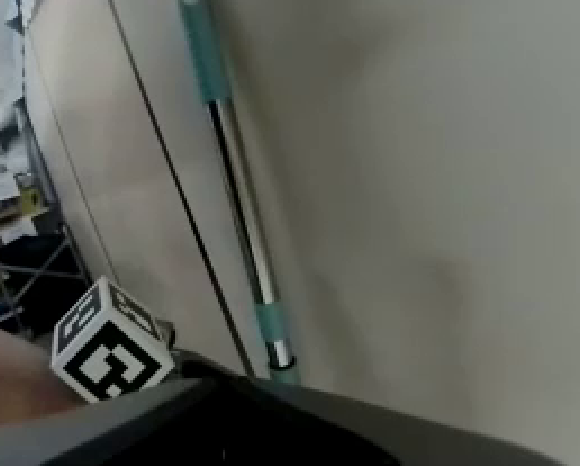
The point at (437, 185) is how far from the camera (cm)? Close to 17 cm.
Which is at a greater distance from the camera, the point at (383, 302) or the point at (297, 97)? Looks like the point at (383, 302).
From where this photo was taken, how far away is the point at (358, 217) (cm)? The camera is 22 cm from the point at (358, 217).
For this image, determine the depth of the point at (91, 329). In cm, please. That's 19 cm.
Camera-to-point at (403, 284) range (cm)? About 22 cm from the camera.
How far from the camera would you say the point at (360, 219) is (cm)? It's about 22 cm away.
